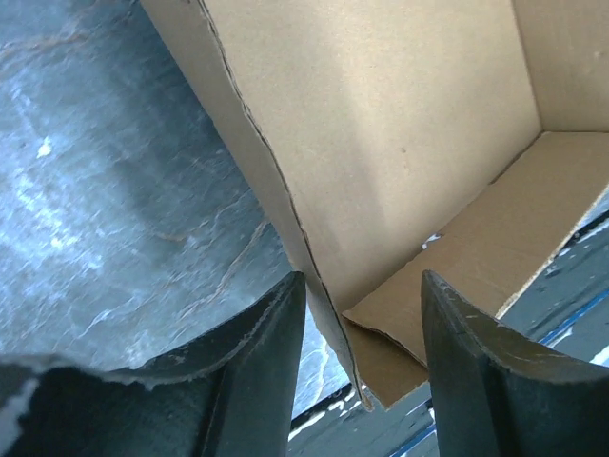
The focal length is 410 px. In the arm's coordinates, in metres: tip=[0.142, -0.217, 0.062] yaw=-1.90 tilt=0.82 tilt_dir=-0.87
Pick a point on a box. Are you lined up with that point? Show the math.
Box: at (421, 118)
Spot straight below the gripper: (316, 254)
Gap right in the picture ~ 0.059 m
Gap up in the picture ~ 0.060 m
Picture right, in the arm's axes = (cos(yaw), sin(yaw)) = (cos(-1.90), sin(-1.90)) = (-0.323, -0.946)
Picture up, in the arm's axes = (-sin(yaw), cos(yaw)) = (0.946, -0.323)
Move = gap right * picture right + gap up * picture up = 0.059 * (-0.323, -0.946) + 0.060 * (0.946, -0.323) = (0.038, -0.075) m
Goal = tip + move = (0.142, -0.217) + (0.038, -0.075) = (0.180, -0.292) m
Distance to move = sqrt(0.038**2 + (-0.075)**2) = 0.084 m
Lined up (within 0.02 m)? 0.084 >= 0.02, so no
